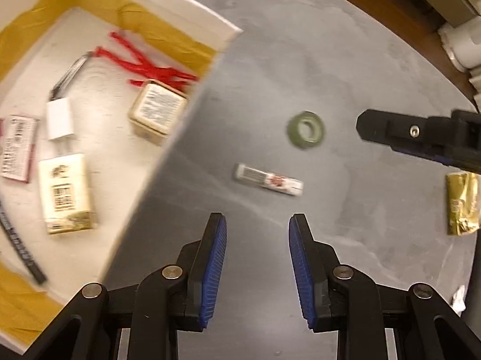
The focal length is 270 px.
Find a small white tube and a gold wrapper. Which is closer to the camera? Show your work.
Small white tube: pixel (269, 180), depth ~ 32.0 cm
Gold wrapper: pixel (463, 203), depth ~ 42.8 cm
Comparison: 32.0 < 42.8
Closer: small white tube
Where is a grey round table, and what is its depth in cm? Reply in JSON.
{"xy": [345, 51], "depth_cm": 41.4}
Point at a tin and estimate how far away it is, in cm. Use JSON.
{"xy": [158, 111], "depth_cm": 23.8}
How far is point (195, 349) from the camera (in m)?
0.247
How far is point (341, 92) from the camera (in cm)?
39.2
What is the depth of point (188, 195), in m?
0.284
